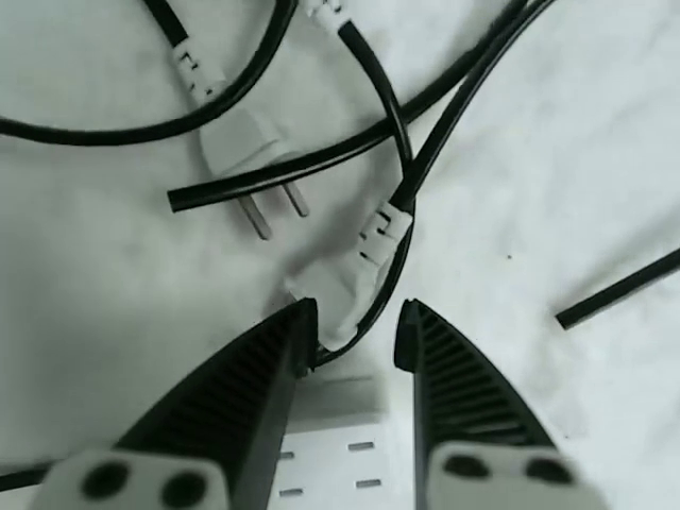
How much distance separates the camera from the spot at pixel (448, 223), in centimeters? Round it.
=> Its depth is about 13 centimeters.
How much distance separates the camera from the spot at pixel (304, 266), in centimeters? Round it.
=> Its depth is about 14 centimeters.
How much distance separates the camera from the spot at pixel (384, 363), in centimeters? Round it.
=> Its depth is about 15 centimeters.
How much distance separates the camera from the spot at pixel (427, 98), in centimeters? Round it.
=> Its depth is about 12 centimeters.
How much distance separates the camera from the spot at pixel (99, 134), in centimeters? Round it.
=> Its depth is about 13 centimeters.
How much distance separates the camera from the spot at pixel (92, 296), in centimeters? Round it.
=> Its depth is about 15 centimeters.
